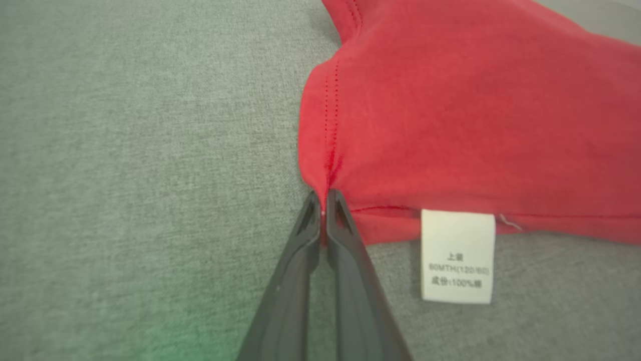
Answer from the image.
The label is the target; the vertical direction the red cloth at (470, 107) needs to travel in the image is down.
the way the label has to move sideways to be horizontally centred in the shot: left.
